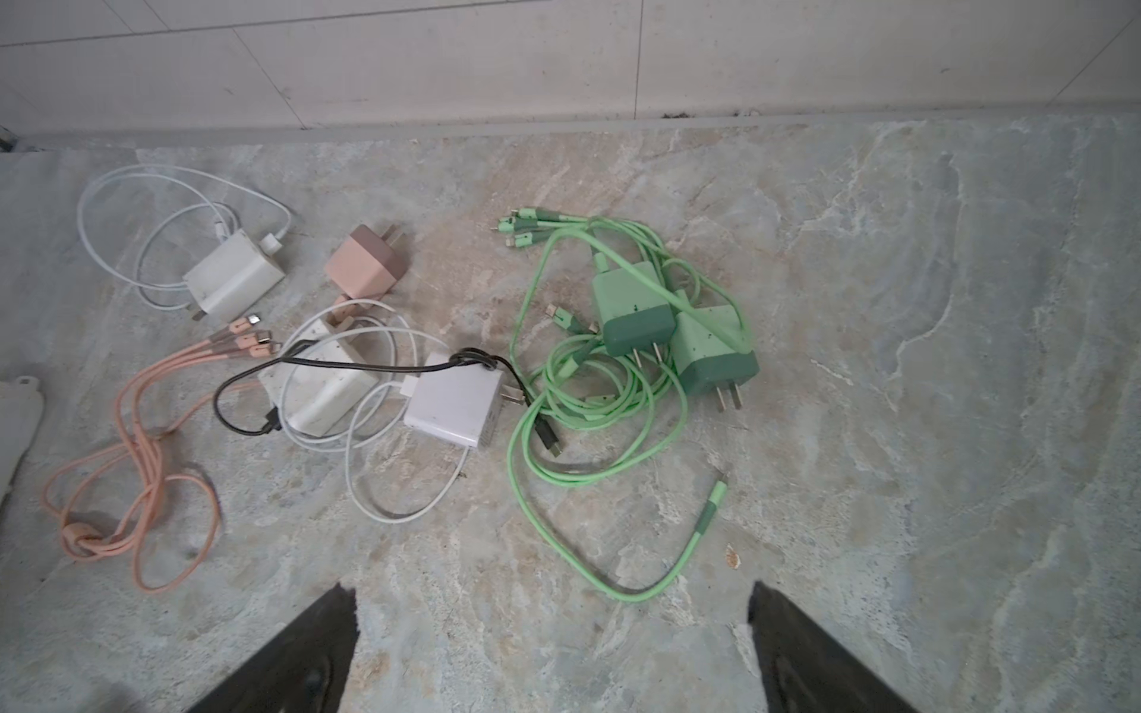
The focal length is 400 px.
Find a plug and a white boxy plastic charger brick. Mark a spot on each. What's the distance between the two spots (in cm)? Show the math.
Plug: at (636, 313), depth ≈ 24.3 cm
White boxy plastic charger brick: at (453, 404), depth ≈ 25.2 cm
Offset across the image ≈ 12.4 cm
Depth offset = 25.2 - 24.3 = 0.9 cm
Total distance = √(offset across the image² + depth offset²) = √(12.4² + 0.9²) = 12.4 cm
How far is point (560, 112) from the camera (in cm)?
36.2
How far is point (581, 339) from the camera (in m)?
0.275
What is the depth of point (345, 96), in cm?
37.9
